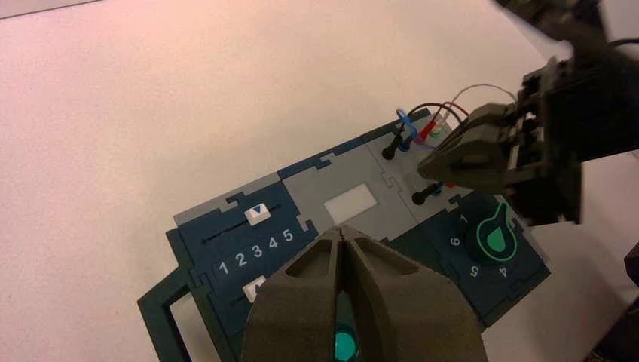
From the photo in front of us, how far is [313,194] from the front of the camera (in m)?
0.313

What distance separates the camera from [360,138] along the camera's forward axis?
13.74 inches

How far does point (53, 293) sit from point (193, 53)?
0.335 meters

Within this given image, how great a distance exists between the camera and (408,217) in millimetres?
323

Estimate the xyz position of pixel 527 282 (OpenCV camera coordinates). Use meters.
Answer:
(0.201, 0.096, 0.310)

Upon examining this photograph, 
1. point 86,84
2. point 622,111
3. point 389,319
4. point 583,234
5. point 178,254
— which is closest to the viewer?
point 389,319

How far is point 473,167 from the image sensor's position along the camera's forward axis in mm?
264

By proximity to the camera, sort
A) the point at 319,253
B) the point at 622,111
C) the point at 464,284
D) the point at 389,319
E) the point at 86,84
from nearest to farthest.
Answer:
the point at 389,319, the point at 319,253, the point at 622,111, the point at 464,284, the point at 86,84

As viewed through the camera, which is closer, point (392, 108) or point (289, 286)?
point (289, 286)

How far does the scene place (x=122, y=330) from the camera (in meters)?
0.313

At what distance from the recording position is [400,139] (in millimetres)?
347

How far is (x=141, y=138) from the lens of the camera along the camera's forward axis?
1.294 feet

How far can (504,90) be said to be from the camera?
0.553m

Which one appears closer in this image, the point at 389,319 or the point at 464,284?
the point at 389,319

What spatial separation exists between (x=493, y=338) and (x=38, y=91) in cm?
62.1

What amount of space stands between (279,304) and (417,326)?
31mm

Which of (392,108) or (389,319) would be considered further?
(392,108)

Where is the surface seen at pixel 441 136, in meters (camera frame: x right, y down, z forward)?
(0.141, -0.053, 0.372)

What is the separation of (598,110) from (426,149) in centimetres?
17.2

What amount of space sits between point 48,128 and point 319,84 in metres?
0.343

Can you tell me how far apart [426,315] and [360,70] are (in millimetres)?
485

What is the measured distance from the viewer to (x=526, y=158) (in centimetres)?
20.8

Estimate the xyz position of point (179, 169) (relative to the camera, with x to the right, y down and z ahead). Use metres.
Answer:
(-0.165, -0.016, 0.388)
